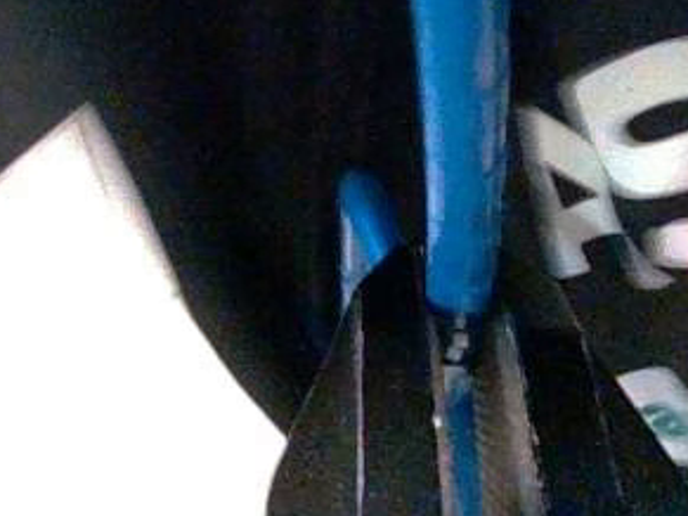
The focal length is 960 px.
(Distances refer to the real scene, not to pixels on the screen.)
The segment joining the point at (x=630, y=472) and the point at (x=637, y=441) has a length of 0.003 m.
The segment joining the point at (x=431, y=476) and the point at (x=625, y=410) has a length of 0.016 m.
The segment joining the point at (x=329, y=500) and the point at (x=403, y=297) has a length of 0.020 m.
The point at (x=431, y=476) sits 0.072 m from the camera.
The image puts the point at (x=518, y=334) at a depth of 0.083 m.
Relative to the camera, the point at (x=625, y=410) sits at a depth of 0.075 m.
The depth of the point at (x=630, y=472) is 0.070 m.
